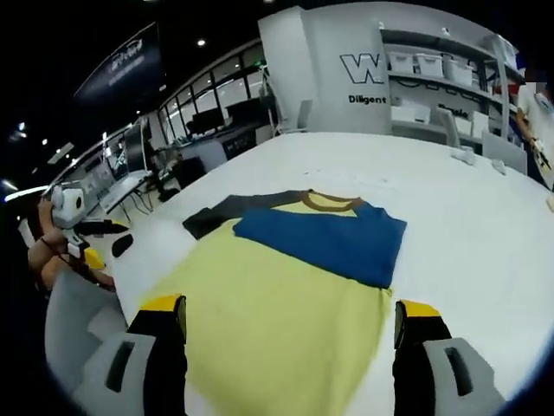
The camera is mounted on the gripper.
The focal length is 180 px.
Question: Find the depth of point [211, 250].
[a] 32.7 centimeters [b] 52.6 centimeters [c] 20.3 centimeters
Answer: [a] 32.7 centimeters

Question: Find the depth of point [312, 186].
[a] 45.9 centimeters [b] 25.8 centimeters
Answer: [a] 45.9 centimeters

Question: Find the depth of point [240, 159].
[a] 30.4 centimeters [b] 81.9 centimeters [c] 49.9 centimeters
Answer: [b] 81.9 centimeters

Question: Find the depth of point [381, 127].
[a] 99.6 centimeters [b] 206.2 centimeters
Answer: [b] 206.2 centimeters

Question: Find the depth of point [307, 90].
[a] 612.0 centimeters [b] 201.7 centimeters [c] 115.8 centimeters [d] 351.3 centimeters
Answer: [b] 201.7 centimeters

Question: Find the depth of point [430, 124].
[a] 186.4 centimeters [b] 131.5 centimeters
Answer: [b] 131.5 centimeters

